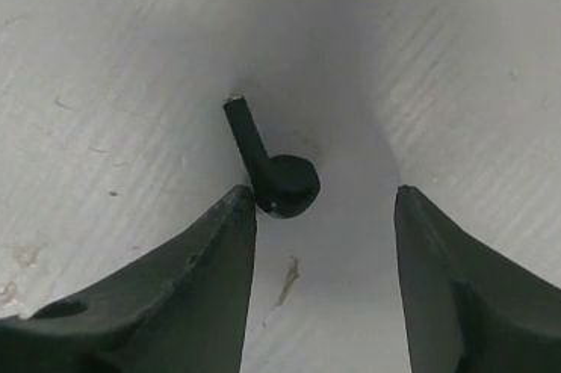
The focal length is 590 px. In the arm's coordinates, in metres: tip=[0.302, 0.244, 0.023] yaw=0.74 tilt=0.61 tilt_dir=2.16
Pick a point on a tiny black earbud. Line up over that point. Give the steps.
Tiny black earbud: at (285, 180)
Where the gripper would land: (324, 190)
Error right in the image ≈ -0.010 m
Error up in the image ≈ 0.005 m
Image right, in the arm's axes = (cos(yaw), sin(yaw)) = (cos(0.74), sin(0.74)) = (0.738, 0.674)
Image up, in the arm's axes = (-sin(yaw), cos(yaw)) = (-0.674, 0.738)
Move = error right × image right + error up × image up = -0.010 × (0.738, 0.674) + 0.005 × (-0.674, 0.738) = (-0.011, -0.003) m
New position = tip + move = (0.302, 0.244) + (-0.011, -0.003) = (0.291, 0.241) m
Length of the move = √((-0.011)² + (-0.003)²) = 0.011 m
Lined up before the move (within 0.02 m)? 0.011 < 0.02, so yes
